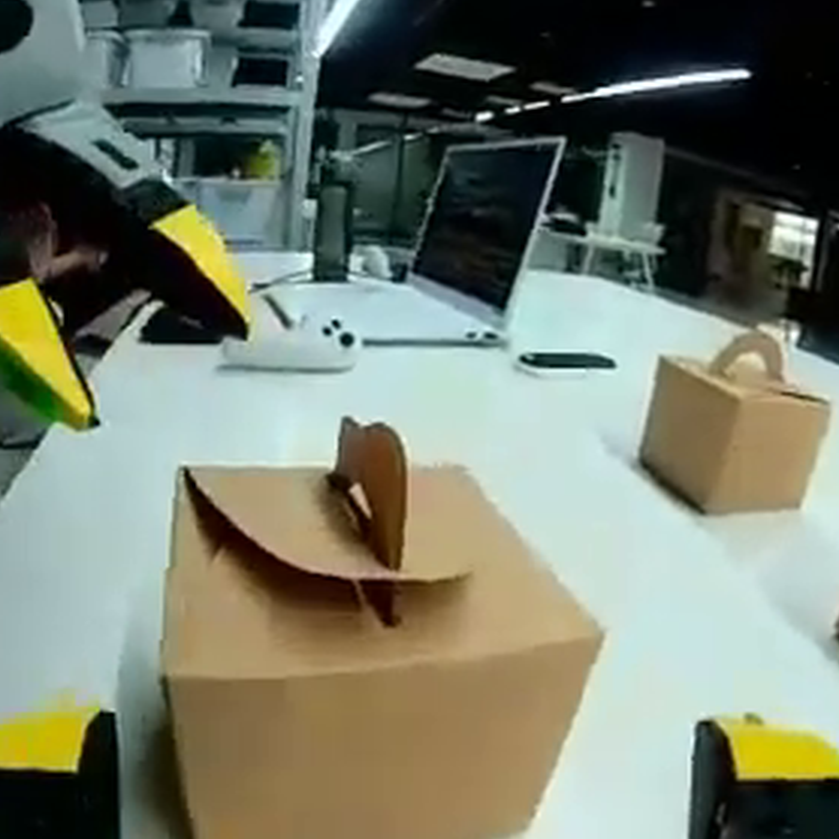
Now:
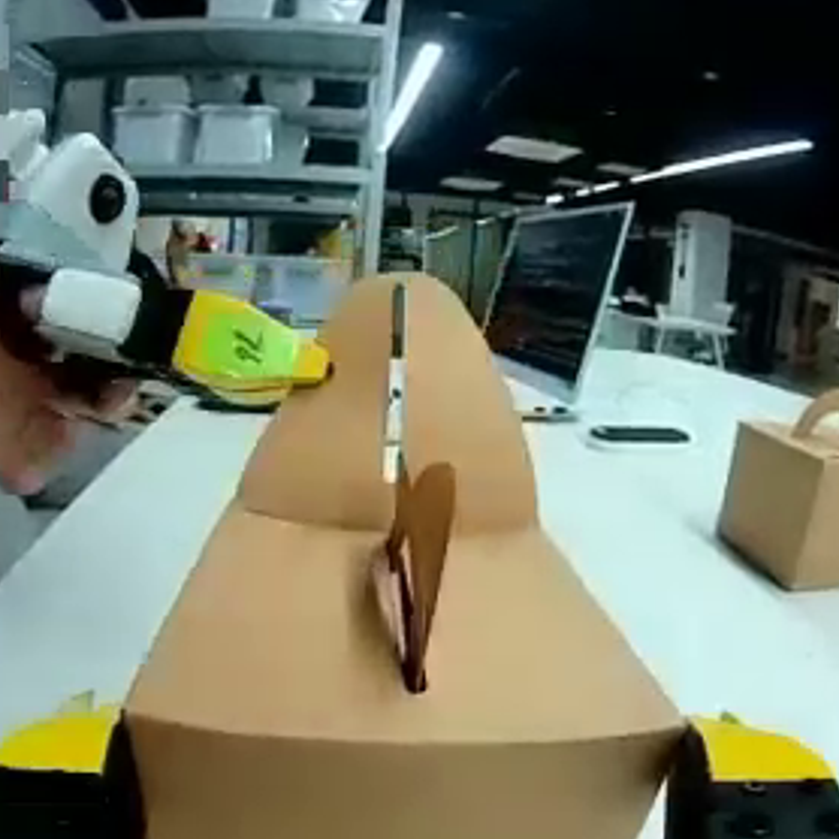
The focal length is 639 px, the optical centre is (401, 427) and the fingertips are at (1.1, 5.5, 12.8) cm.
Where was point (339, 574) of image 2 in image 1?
[304, 516]
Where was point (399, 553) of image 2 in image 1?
[354, 495]
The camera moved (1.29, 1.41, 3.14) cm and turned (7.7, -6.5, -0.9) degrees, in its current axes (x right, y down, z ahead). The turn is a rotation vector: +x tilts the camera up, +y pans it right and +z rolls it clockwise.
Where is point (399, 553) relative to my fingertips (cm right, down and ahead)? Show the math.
In image 1: (354, 495)
Lens distortion: small
Corrected for the turn = (354, 495) rotated by (-7.7, 6.5, 0.9) degrees = (425, 583)
Shift in y = 583 - 553 = 30 px
Pixels from centre = 583 - 427 = 156 px
Depth = (focal length * move down - pixels from centre * move ahead) / shift = (639 * 1.41 - 156 * 3.14) / 30 = (900.99 - 489.84) / 30 = 411.15 / 30 = 13.7 cm
Right of the camera = (x - centre x) * depth / focal length = (399 - 401) * 13.7 / 639 = 0.0 cm
Down from the camera = (y - centre y) * depth / focal length = (553 - 427) * 13.7 / 639 = 2.7 cm
Offset = (right, down, depth) - fingertips = (0.0, 2.7, 13.7) - (1.1, 5.5, 12.8) = (-1.1, -2.8, 0.9) cm
Between the fingers? no
